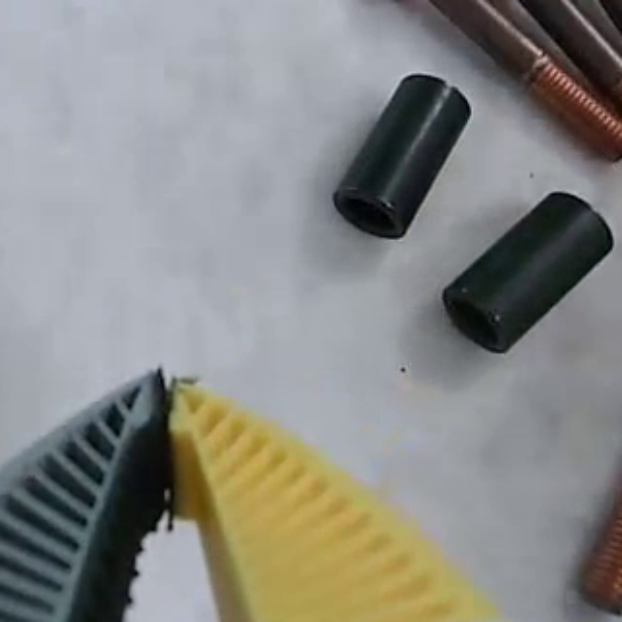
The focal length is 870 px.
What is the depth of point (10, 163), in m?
0.20
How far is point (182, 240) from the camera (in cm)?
19.8
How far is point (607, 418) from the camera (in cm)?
18.3
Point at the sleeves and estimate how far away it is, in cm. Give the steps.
Pixel: (400, 157)
Edge pixels: (361, 229), (443, 80)
Span in pixels = √((443 - 361)² + (229 - 80)²) = 170 px
Physical span ≈ 3.7 cm
Depth = focal length × physical span / span in pixels = 870 × 3.7 / 170 = 18.9 cm
